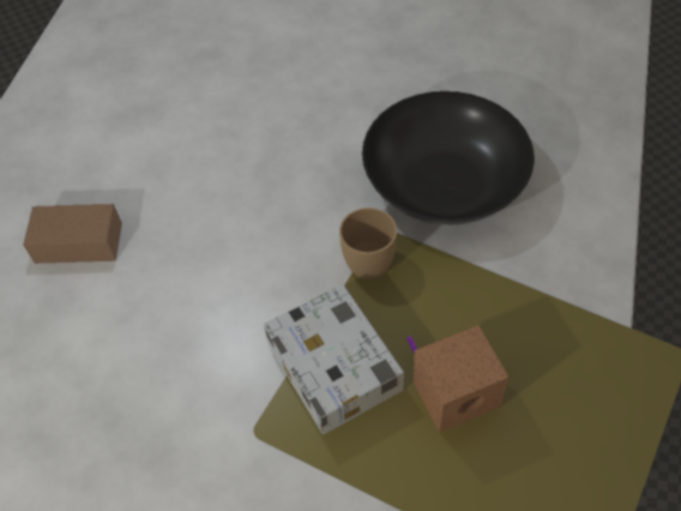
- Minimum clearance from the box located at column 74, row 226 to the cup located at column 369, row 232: 9.0 in
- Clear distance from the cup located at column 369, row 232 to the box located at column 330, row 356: 1.1 in
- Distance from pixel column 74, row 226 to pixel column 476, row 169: 16.5 in
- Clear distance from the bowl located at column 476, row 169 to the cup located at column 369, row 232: 0.7 in
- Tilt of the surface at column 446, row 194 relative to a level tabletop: 0 degrees
